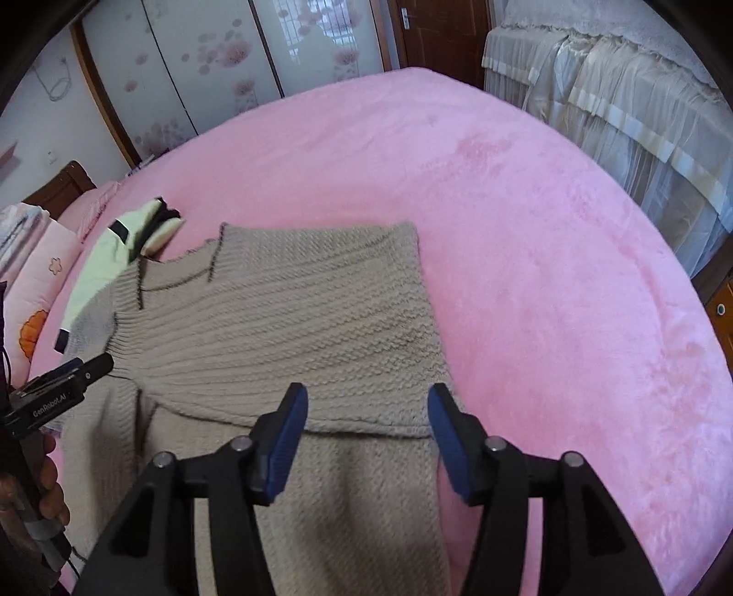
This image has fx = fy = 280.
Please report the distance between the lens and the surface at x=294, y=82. 130.5 centimetres
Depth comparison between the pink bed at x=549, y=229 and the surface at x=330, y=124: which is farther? The surface at x=330, y=124
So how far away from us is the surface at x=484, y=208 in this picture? 26.3 centimetres
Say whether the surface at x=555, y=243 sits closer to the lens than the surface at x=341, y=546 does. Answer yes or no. No
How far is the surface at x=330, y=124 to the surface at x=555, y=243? 54.6 centimetres
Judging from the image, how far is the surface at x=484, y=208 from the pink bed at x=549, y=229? 7.4 centimetres
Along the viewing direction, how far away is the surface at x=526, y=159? 30.5 centimetres
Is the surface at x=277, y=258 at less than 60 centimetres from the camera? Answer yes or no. Yes
